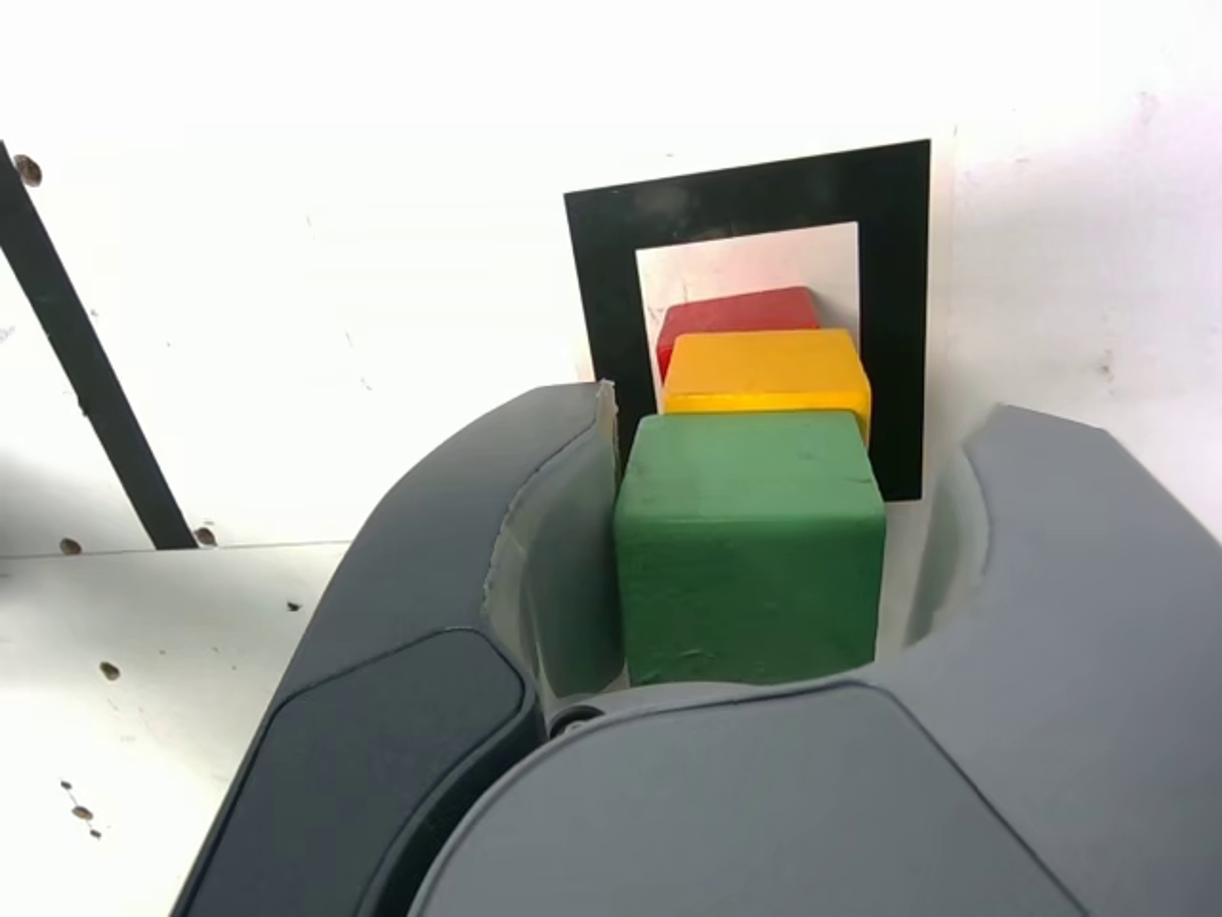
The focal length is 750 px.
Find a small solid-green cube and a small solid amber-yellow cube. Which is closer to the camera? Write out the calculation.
Small solid-green cube: pixel (751, 545), depth: about 11.2 cm
Small solid amber-yellow cube: pixel (768, 371), depth: about 15.3 cm
Compare the depths: 11.2 < 15.3
Closer to the camera: small solid-green cube
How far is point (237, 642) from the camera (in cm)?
31.1
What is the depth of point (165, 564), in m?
0.298
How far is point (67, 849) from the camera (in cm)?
40.7
